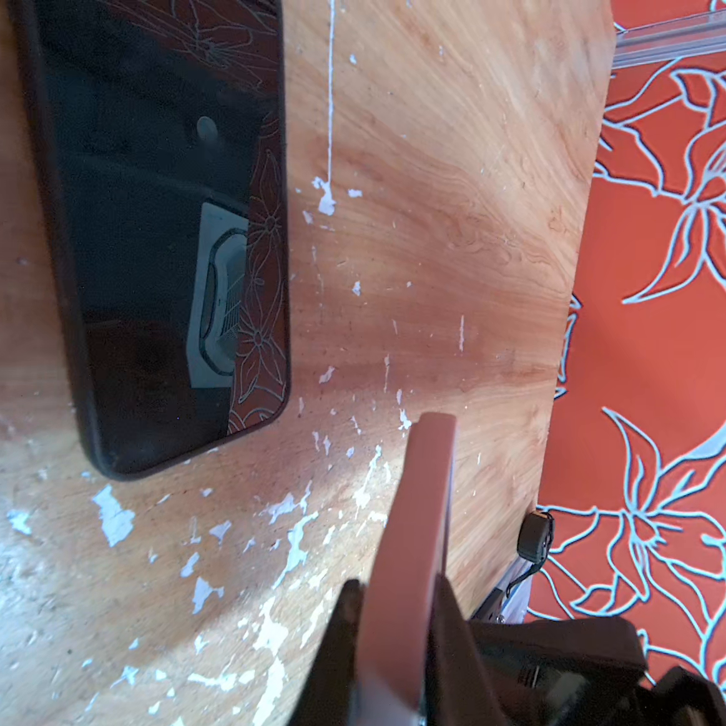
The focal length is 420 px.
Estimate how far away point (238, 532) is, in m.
0.179
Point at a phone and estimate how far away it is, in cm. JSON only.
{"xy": [153, 84], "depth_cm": 11.6}
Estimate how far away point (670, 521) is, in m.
0.634
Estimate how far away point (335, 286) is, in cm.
20.3
